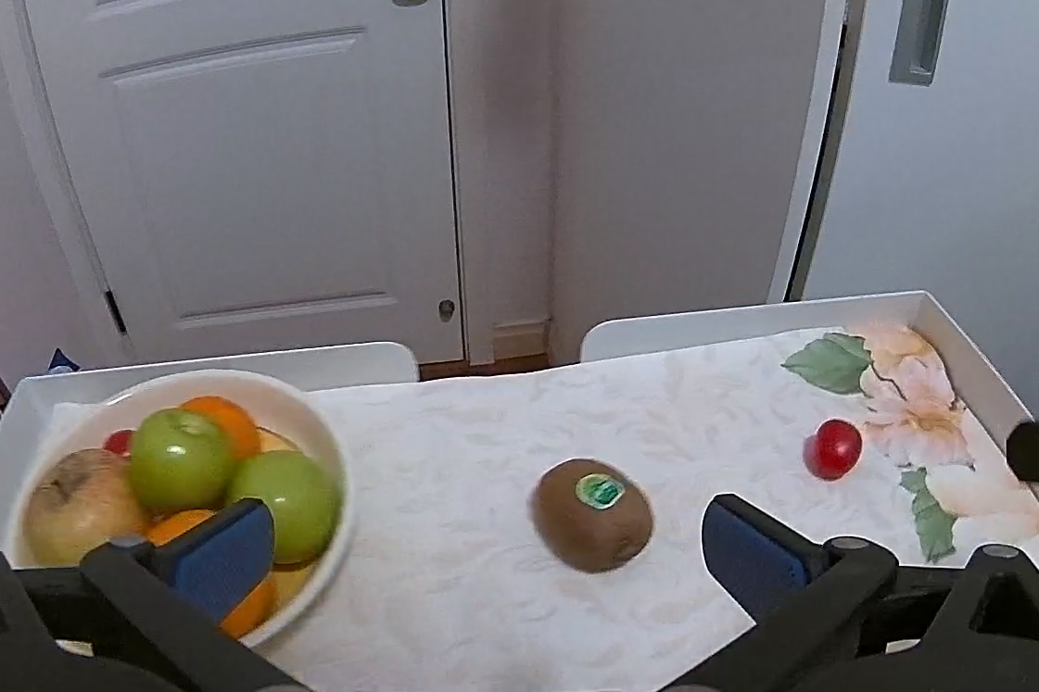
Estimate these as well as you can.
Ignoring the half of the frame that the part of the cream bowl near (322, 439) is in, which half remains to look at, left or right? right
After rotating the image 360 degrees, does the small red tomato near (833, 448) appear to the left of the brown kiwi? no
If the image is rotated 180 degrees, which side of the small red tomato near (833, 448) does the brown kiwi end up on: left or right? right
